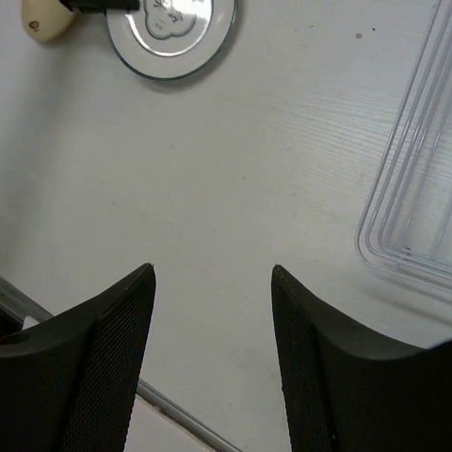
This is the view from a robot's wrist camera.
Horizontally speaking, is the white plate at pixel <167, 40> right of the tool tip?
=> No
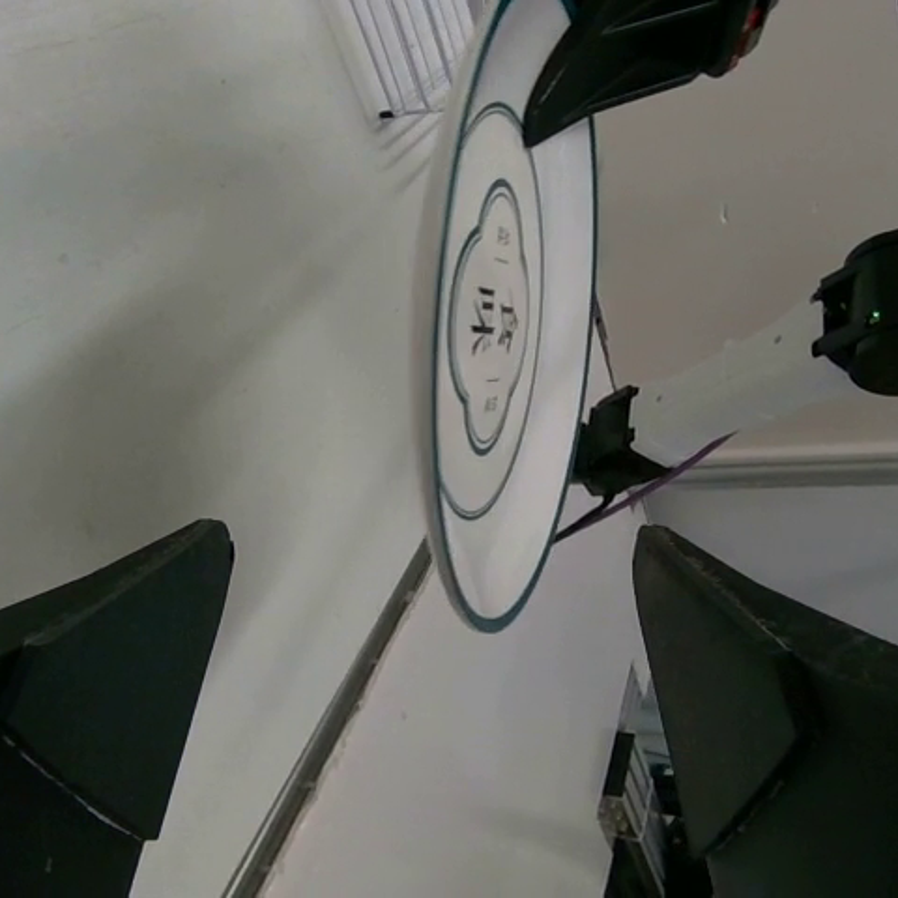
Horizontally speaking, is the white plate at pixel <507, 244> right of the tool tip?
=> Yes
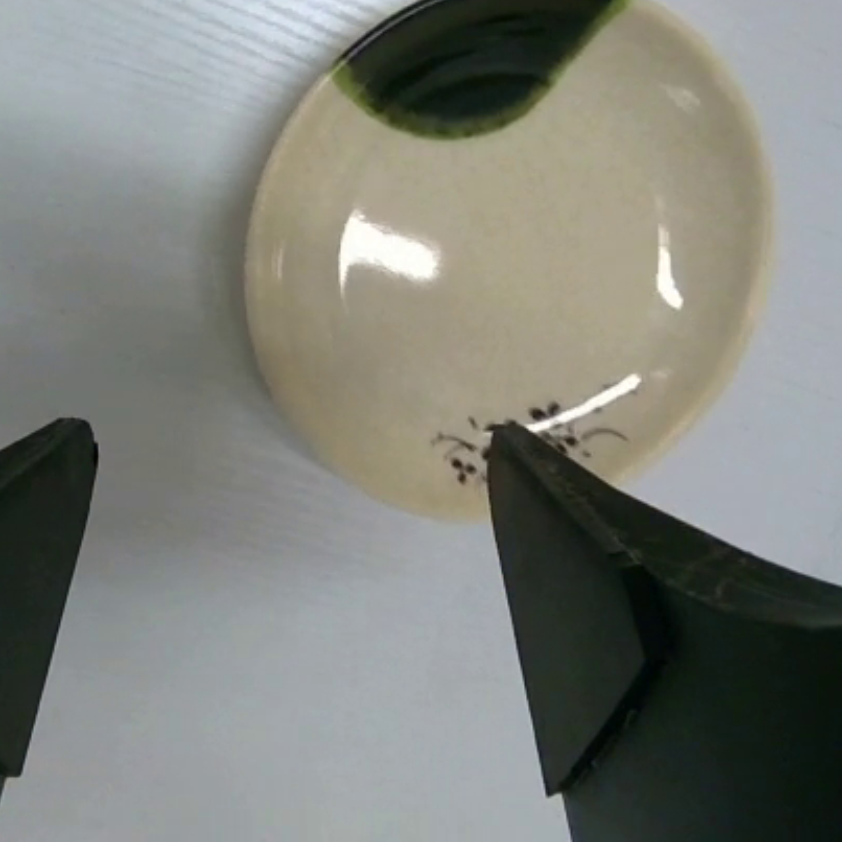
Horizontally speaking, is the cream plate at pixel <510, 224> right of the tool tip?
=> Yes
